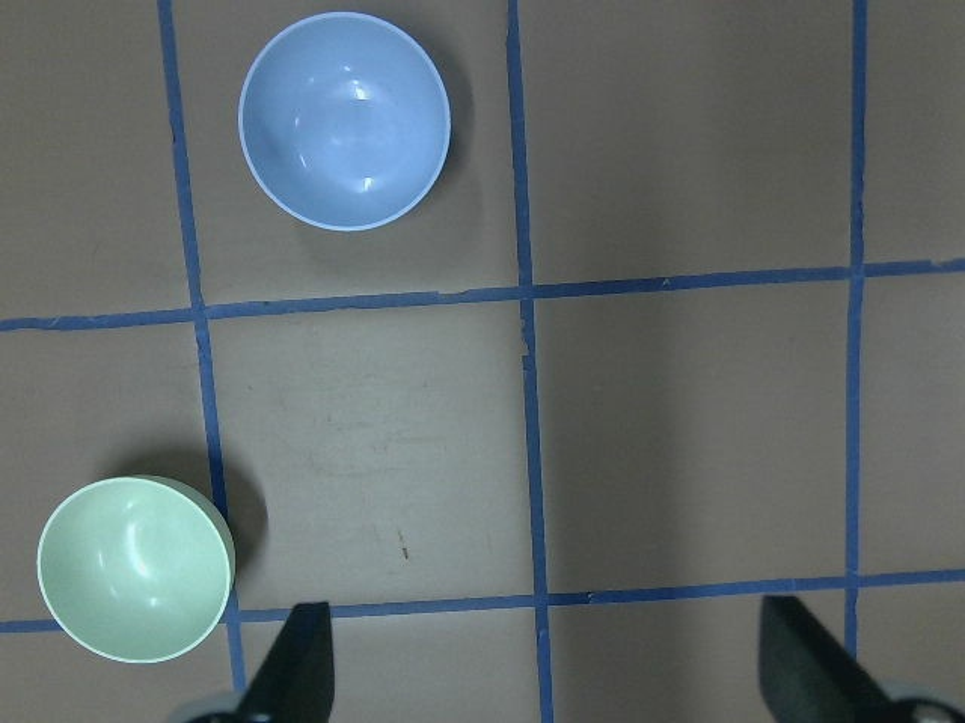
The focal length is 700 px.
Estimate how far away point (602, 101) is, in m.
0.49
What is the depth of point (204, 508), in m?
0.49
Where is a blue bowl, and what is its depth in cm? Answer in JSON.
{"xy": [343, 121], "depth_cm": 48.6}
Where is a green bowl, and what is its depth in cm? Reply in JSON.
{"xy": [133, 570], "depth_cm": 53.2}
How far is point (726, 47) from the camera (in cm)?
48.9
